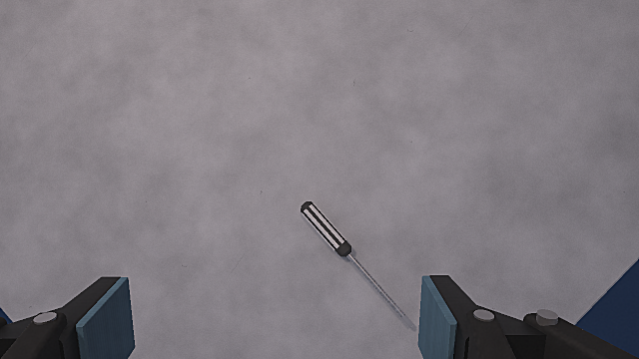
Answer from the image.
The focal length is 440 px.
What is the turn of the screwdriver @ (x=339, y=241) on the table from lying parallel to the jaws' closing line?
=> 48 degrees
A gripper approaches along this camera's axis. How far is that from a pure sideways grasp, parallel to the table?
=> 83 degrees
